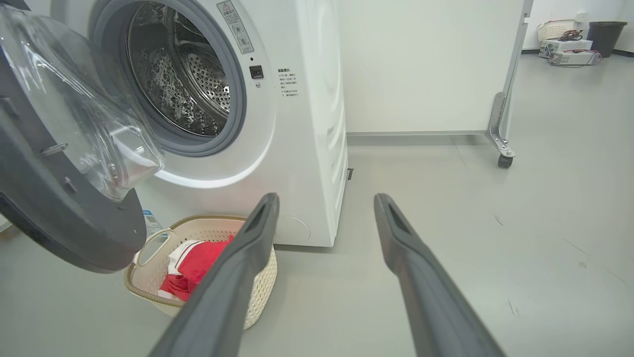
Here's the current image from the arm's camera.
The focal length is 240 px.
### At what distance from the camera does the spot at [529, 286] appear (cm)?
About 52.3 cm from the camera.

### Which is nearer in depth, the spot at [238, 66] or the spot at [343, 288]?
The spot at [238, 66], it seems.

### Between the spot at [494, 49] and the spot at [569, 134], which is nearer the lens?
The spot at [494, 49] is closest.

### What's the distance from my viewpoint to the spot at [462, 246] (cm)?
63.9 cm, roughly.

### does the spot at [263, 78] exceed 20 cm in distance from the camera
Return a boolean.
true

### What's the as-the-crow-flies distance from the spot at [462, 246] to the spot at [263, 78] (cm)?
Approximately 62.7 cm.

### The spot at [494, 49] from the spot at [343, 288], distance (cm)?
About 93.0 cm.

